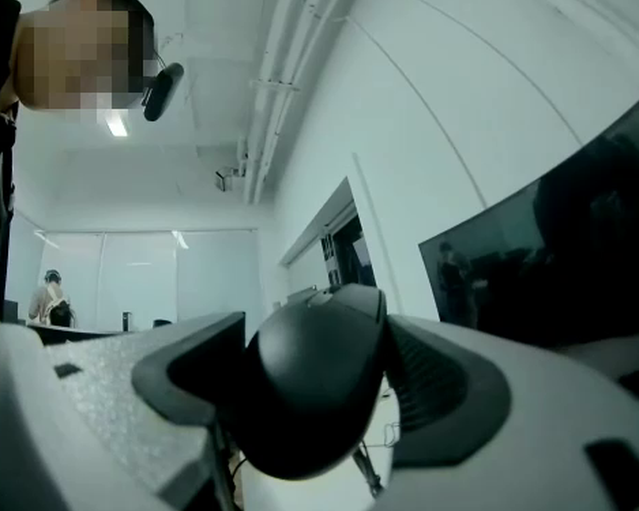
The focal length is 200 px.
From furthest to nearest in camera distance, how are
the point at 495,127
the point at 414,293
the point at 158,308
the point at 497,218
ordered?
the point at 158,308, the point at 414,293, the point at 495,127, the point at 497,218

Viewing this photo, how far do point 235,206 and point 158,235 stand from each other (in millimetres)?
1180

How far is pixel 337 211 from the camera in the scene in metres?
1.557

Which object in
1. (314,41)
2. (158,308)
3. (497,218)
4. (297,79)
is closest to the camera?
(497,218)

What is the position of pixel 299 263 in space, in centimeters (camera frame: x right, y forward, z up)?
(-25.1, 253.9, -10.3)

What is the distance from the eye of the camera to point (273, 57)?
105.6 centimetres

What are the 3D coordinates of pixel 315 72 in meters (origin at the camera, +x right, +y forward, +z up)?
(-0.039, 1.333, 1.545)

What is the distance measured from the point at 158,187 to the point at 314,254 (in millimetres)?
2633

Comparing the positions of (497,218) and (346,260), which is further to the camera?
(346,260)

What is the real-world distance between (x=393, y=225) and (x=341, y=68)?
3.679 ft

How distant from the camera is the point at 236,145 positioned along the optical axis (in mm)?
2880

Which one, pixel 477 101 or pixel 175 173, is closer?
pixel 477 101

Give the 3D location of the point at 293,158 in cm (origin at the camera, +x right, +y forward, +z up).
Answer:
(-28.6, 204.4, 103.7)

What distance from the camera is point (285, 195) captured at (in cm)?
242.3

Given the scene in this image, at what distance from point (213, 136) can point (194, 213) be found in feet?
3.875

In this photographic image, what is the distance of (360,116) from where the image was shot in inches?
36.55

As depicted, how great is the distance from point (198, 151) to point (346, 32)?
117.56 inches

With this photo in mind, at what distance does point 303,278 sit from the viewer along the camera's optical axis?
95.54 inches

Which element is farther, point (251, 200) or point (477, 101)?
point (251, 200)

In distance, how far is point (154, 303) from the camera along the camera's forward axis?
228.3 cm

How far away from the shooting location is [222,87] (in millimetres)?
1808

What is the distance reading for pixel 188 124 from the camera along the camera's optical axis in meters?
2.219

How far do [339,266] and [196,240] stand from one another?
2.103m
